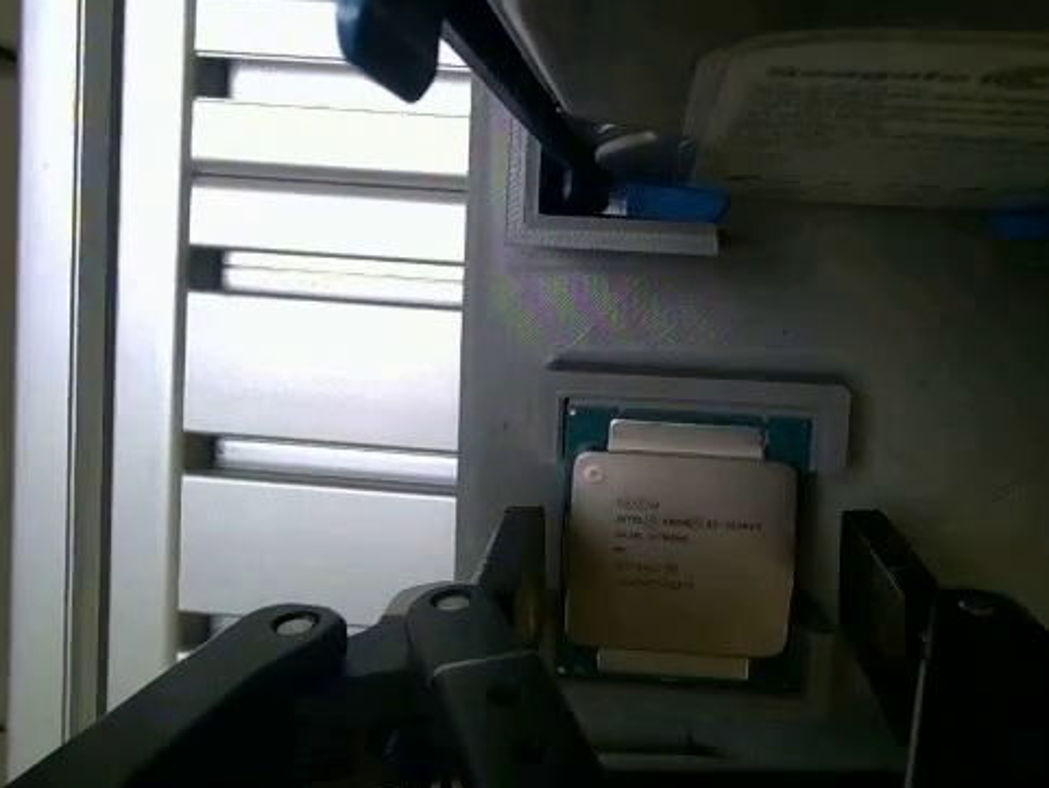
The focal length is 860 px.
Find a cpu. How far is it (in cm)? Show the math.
Pixel: (681, 553)
Edges: (673, 677), (688, 413)
Apparent span = sqrt((688 - 673)**2 + (677 - 413)**2) = 264 px
Physical span ~ 4.9 cm
Distance = focal length * physical span / apparent span = 860 * 4.9 / 264 = 16.0 cm
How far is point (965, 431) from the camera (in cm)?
16.6
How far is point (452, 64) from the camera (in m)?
0.170
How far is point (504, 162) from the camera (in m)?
0.166
